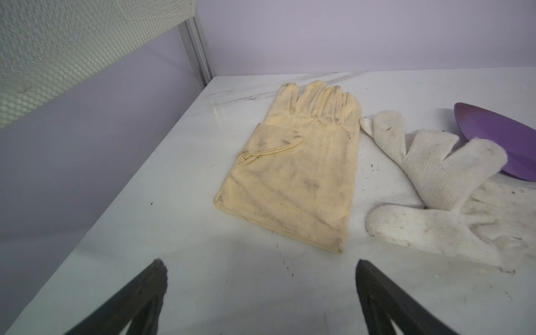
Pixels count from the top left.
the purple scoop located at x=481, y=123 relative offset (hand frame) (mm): 241 right; 33 up; 138 forward
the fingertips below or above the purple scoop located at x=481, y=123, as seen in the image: below
